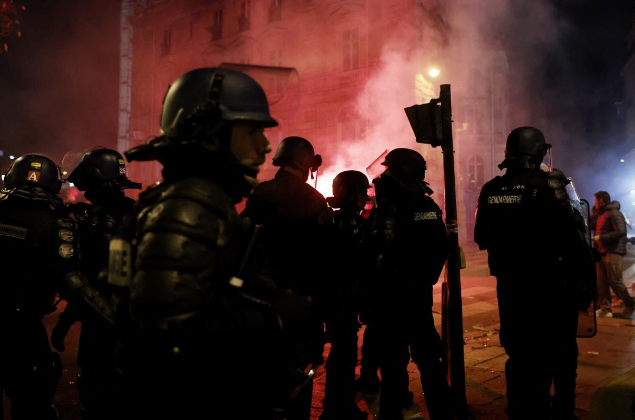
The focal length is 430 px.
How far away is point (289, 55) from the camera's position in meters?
25.8

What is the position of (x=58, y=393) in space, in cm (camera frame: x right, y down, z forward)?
(-256, 182, 430)

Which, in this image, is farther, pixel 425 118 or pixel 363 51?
pixel 363 51

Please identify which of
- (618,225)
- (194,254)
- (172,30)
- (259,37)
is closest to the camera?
(194,254)

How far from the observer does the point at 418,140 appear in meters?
4.11

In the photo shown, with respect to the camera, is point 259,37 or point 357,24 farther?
point 259,37

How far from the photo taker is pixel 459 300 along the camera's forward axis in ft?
12.3

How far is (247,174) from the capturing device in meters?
1.67

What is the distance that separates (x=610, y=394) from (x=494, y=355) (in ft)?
12.3

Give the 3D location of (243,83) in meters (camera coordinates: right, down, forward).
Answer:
(-0.29, -0.49, 1.67)

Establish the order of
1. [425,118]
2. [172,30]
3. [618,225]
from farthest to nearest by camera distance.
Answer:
[172,30] > [618,225] > [425,118]

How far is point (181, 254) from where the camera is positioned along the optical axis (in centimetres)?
129

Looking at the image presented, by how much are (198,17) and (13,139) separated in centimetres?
1580

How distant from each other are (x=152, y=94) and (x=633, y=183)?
39.4 meters

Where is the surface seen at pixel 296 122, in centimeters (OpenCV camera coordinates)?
(-120, -505, 2495)

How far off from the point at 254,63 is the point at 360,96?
8.37 m

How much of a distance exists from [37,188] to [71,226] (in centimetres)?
44

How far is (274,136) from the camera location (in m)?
25.6

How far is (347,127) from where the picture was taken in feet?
74.8

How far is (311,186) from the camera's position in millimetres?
3092

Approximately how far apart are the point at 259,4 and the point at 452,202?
27168 millimetres

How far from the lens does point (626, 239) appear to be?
7781mm

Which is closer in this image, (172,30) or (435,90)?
(435,90)
